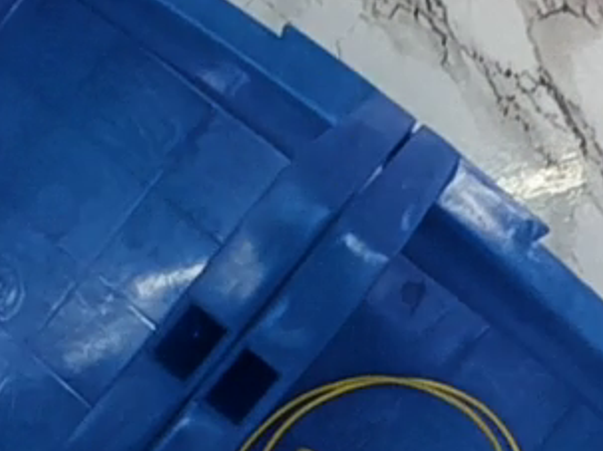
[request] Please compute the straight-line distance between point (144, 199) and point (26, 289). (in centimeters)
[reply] 5.0 cm
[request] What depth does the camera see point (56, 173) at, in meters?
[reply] 0.216 m
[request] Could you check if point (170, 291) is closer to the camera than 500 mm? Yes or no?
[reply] yes
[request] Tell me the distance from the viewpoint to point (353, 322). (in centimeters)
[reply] 21.1 cm
